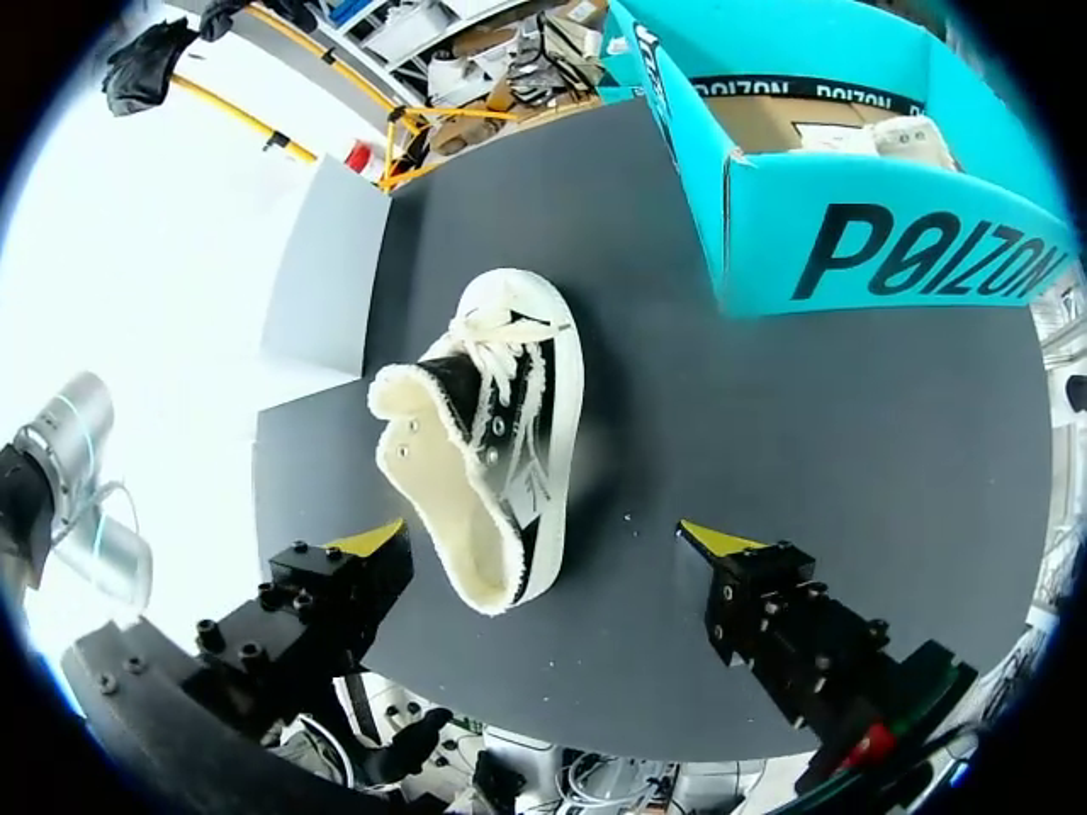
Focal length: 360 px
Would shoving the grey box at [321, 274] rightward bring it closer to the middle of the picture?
yes
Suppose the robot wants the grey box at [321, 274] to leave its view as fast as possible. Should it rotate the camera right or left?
right
